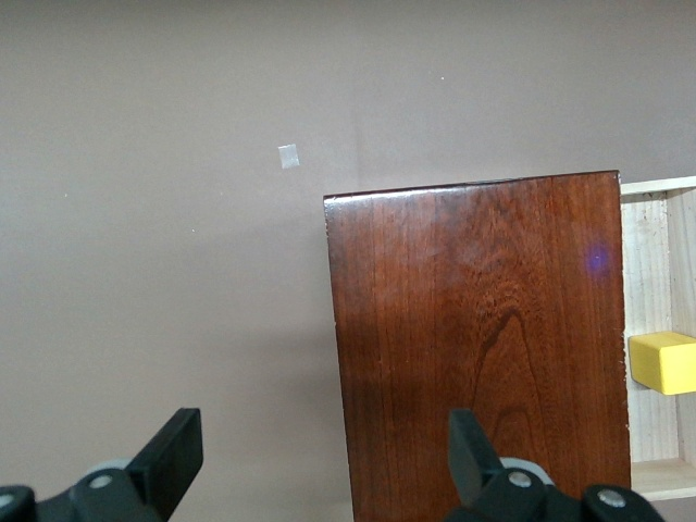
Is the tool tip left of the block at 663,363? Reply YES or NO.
YES
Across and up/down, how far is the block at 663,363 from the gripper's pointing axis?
right: 32.4 cm; down: 5.9 cm
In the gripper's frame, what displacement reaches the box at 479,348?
right: 12.3 cm; down: 2.9 cm; forward: 20.7 cm
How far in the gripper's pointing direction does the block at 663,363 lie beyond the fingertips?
approx. 25.2 cm
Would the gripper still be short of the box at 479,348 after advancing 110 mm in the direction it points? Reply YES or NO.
YES
